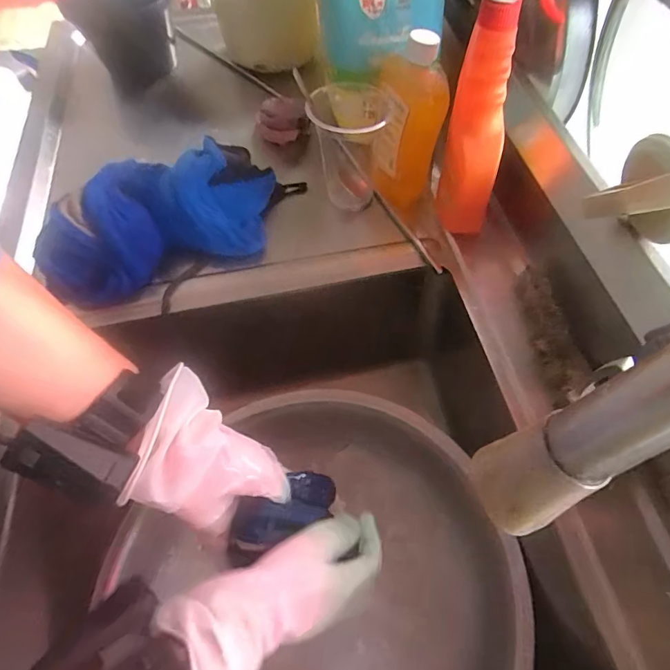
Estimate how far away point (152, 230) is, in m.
0.444
